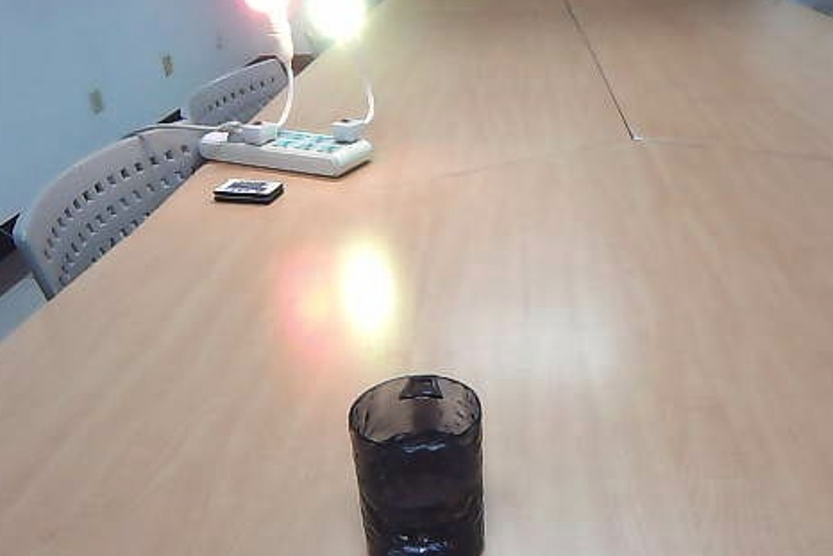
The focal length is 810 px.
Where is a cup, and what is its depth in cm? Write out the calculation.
Pixel: (419, 478)
Edges: (357, 482), (484, 476)
Size in pixels = sqrt((484 - 357)^2 + (482 - 476)^2) = 127 px
Real size: about 7.4 cm
Distance = focal length * real size / size in pixels = 810 * 7.4 / 127 = 47.2 cm
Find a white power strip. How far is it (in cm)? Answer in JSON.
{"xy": [285, 145], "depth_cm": 126.4}
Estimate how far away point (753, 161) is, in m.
1.193
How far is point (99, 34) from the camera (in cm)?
367.8
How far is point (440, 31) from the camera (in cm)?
256.7
